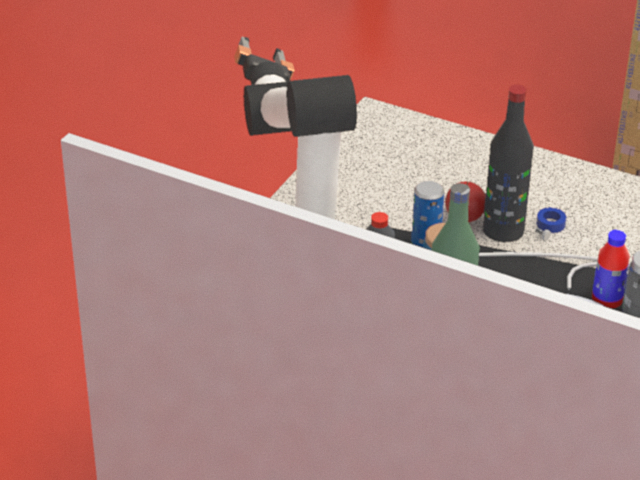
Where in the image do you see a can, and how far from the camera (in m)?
(426, 209), 2.799 m

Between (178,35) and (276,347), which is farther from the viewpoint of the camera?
(178,35)

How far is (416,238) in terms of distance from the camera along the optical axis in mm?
2848

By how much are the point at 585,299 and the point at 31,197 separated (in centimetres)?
184.7

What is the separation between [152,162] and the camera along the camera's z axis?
2.26 meters

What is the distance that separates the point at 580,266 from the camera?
111.89 inches

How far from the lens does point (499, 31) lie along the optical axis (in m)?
4.83

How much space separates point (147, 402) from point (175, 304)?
0.775 feet

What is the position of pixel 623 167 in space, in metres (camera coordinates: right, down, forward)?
(0.743, -0.178, 3.965)

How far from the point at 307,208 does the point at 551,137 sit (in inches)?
76.95

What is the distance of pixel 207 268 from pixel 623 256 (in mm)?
776

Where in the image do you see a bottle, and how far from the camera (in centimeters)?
(611, 271), 271.2 centimeters

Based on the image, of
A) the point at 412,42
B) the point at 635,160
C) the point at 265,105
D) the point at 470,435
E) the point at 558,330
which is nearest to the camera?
the point at 558,330

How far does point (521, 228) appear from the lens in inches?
114.15

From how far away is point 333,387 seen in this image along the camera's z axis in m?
2.32

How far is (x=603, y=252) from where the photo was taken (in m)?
2.71

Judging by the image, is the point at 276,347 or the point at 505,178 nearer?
the point at 276,347

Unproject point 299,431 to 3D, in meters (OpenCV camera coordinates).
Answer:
(-0.031, 0.285, 2.409)

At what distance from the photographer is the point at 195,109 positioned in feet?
14.70
